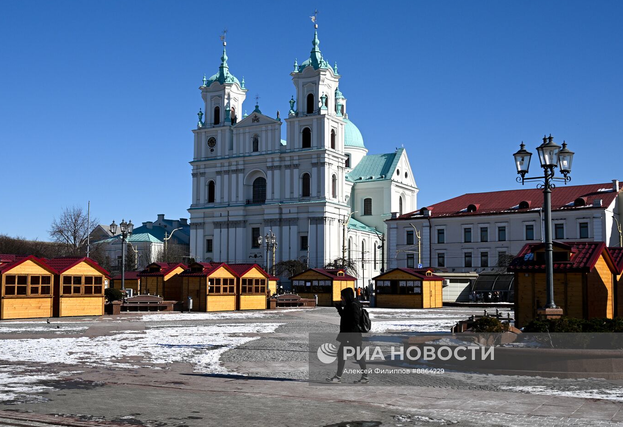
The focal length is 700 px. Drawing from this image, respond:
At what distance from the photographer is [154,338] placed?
21493mm

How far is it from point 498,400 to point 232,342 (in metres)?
10.8

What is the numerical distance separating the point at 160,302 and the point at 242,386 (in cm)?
2816

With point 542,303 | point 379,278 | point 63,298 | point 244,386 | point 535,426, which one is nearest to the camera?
point 535,426

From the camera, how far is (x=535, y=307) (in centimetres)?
2068

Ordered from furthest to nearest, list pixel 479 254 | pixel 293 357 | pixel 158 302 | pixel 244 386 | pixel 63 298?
1. pixel 479 254
2. pixel 158 302
3. pixel 63 298
4. pixel 293 357
5. pixel 244 386

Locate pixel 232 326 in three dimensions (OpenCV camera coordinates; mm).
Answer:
(-3120, 4451, 27561)

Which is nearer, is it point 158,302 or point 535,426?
point 535,426

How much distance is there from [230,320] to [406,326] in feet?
27.9

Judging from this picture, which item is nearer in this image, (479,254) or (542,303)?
(542,303)

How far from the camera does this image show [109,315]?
3520cm

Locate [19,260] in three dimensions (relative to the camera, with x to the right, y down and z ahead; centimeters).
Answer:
(-1296, 208, 3095)

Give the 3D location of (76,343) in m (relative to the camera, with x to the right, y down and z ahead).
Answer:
(-6.53, 3.61, 19.44)

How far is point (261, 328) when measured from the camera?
87.1ft

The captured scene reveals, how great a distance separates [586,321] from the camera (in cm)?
1546

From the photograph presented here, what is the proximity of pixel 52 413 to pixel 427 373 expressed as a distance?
7629mm

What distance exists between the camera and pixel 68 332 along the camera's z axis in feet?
75.8

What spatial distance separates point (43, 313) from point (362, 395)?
2428cm

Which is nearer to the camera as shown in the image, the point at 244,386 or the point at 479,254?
the point at 244,386

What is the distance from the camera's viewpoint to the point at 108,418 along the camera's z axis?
9.32 metres

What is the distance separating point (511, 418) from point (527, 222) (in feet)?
214

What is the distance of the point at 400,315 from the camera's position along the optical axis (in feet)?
125

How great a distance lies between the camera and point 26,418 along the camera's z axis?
9.13m
